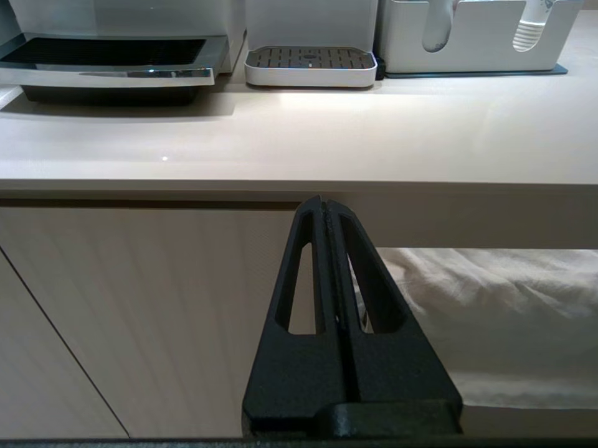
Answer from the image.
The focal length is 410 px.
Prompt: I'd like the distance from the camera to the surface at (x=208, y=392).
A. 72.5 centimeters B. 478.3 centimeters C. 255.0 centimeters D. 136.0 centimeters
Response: A

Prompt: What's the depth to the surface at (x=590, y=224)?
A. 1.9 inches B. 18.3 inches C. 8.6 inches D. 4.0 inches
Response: B

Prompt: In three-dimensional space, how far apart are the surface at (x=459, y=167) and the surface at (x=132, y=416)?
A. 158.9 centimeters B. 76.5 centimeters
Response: B

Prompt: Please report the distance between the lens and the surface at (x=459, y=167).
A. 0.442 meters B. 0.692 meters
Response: A

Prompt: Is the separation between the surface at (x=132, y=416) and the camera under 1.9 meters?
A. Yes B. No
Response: A

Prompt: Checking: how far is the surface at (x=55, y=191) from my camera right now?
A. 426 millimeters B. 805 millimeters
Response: A

